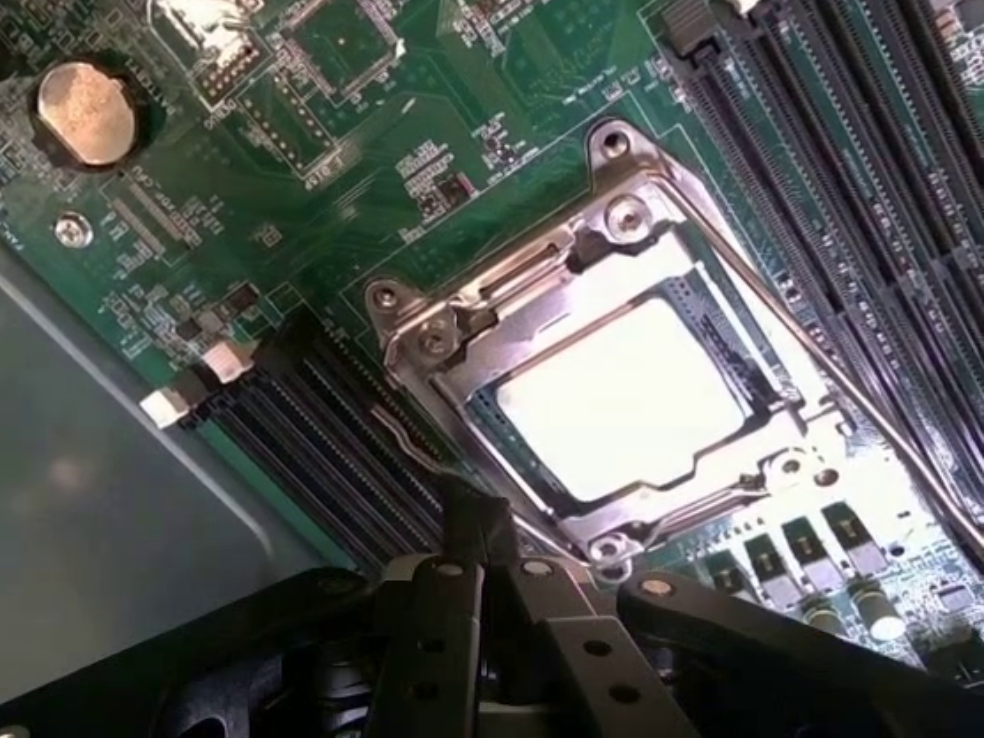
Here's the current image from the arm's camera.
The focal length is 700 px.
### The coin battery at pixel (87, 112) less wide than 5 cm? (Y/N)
Y.

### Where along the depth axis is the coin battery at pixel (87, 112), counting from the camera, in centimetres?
13.4

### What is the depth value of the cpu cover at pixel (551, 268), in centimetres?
13.7

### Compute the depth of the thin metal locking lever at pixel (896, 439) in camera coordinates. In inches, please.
6.0

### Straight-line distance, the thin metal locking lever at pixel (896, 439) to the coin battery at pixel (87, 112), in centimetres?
18.3

